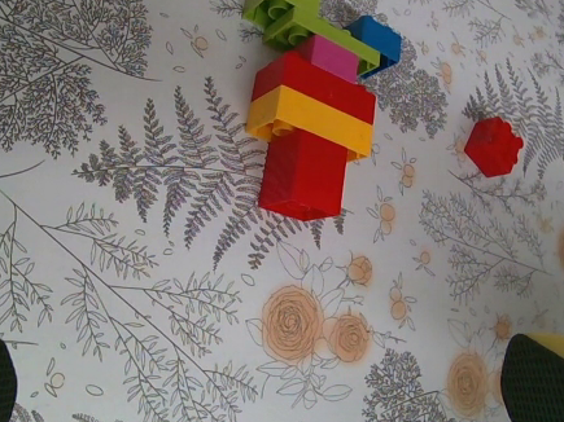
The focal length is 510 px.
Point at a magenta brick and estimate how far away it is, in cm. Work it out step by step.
Location: (318, 51)
Edges: (303, 43), (357, 70)
Span in the image = √((357 - 303)² + (70 - 43)²) = 60 px
Actual span ≈ 3.5 cm
Distance = focal length × actual span / span in the image = 510 × 3.5 / 60 = 29.8 cm
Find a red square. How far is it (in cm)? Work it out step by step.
Location: (304, 174)
Edges: (297, 218), (311, 134)
Span in the image = √((311 - 297)² + (218 - 134)²) = 85 px
Actual span ≈ 4.6 cm
Distance = focal length × actual span / span in the image = 510 × 4.6 / 85 = 27.6 cm
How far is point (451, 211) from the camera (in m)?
0.355
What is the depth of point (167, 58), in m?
0.264
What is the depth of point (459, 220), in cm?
35.7
